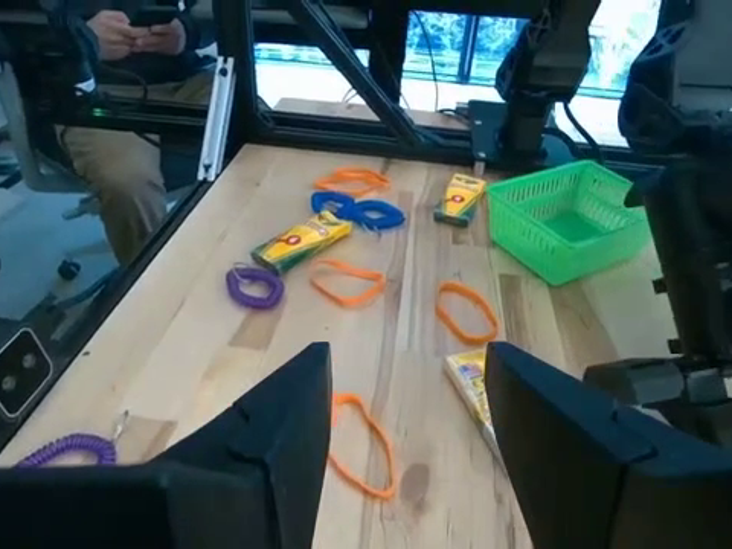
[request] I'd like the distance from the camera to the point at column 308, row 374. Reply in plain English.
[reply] Its depth is about 8.6 centimetres.
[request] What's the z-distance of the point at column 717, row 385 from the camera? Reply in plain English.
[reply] Maybe 27.6 centimetres.
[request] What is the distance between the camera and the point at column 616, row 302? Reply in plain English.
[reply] Looks like 43.4 centimetres.
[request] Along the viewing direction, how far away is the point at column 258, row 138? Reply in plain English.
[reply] Roughly 65.0 centimetres.
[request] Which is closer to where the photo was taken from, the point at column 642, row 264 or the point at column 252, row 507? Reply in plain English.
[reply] The point at column 252, row 507 sits closer.
